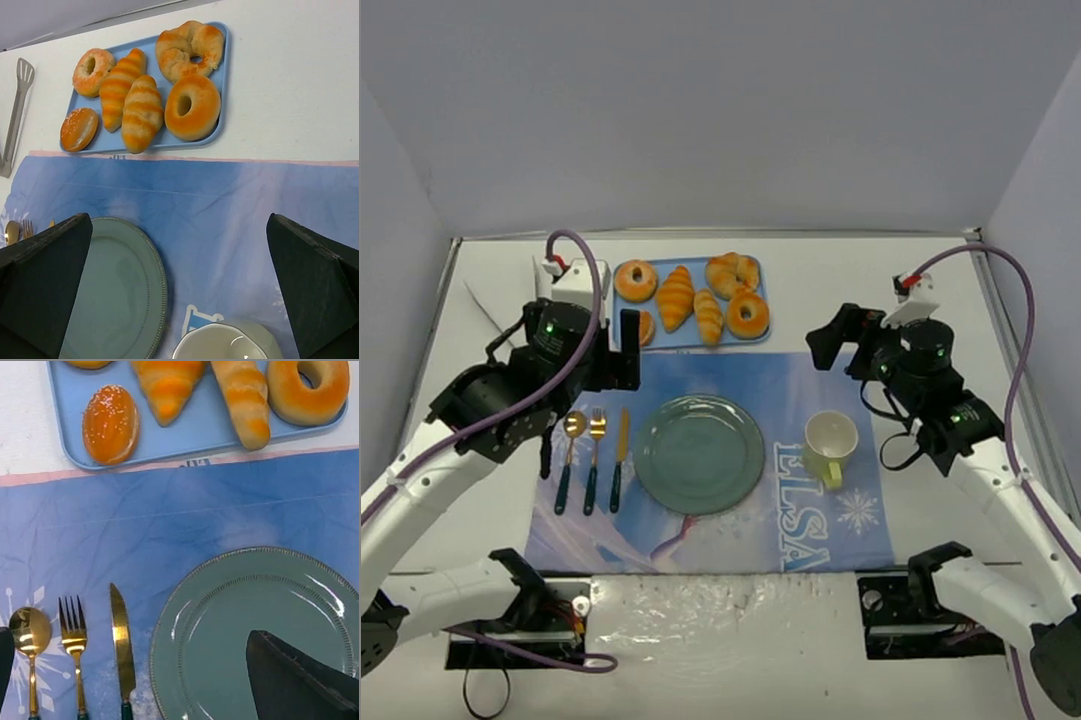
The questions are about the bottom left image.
Query: Find the left/right offset of the small bun at (111, 422) relative to the tips of the gripper. [inches]
Result: left by 1.1
Query: In the approach direction, what's the distance between the fingertips and the small bun at (111, 422)? [inches]
Result: 11.6
